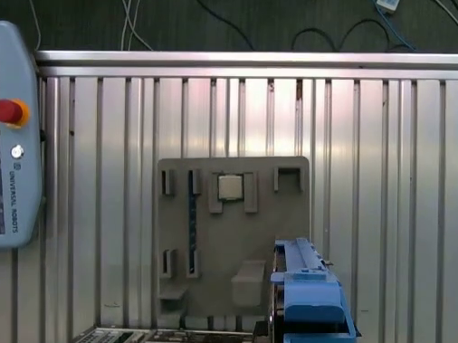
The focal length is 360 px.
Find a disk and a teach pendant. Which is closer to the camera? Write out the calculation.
Disk: at (309, 313), depth ≈ 11.1 cm
Teach pendant: at (11, 159), depth ≈ 46.4 cm
Depths: 11.1 < 46.4
Closer: disk
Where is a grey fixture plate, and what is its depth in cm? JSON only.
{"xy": [232, 242], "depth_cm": 49.3}
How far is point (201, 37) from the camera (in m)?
1.343
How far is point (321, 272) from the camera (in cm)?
13.0
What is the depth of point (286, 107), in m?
0.499
